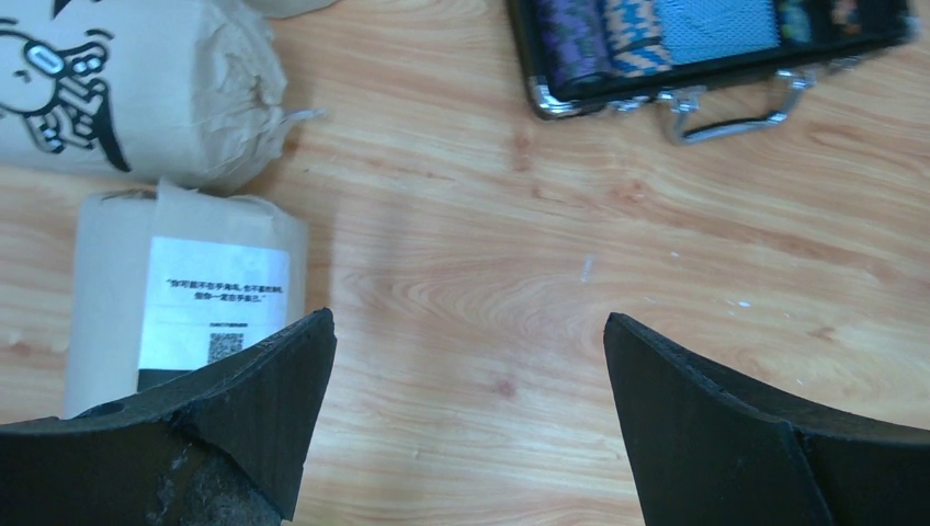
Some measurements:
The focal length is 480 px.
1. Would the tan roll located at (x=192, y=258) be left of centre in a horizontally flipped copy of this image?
no
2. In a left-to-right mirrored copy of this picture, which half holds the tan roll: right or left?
right
